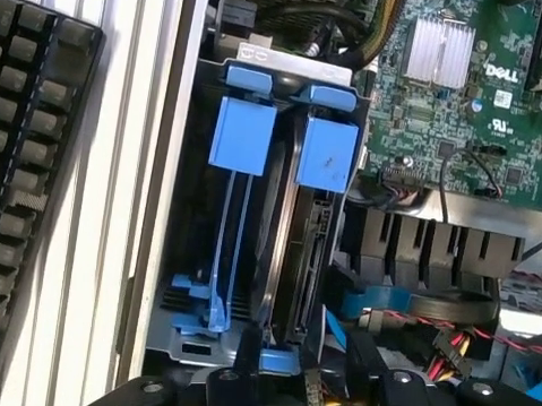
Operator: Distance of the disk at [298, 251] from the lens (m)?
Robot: about 0.182 metres
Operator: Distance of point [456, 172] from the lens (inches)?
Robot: about 12.9 inches
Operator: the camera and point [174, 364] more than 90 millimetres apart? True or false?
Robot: true
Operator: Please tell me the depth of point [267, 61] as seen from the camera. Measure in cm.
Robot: about 16.7 centimetres
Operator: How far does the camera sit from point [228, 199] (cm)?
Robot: about 19.6 centimetres
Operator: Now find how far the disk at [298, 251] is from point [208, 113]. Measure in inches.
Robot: about 2.6 inches
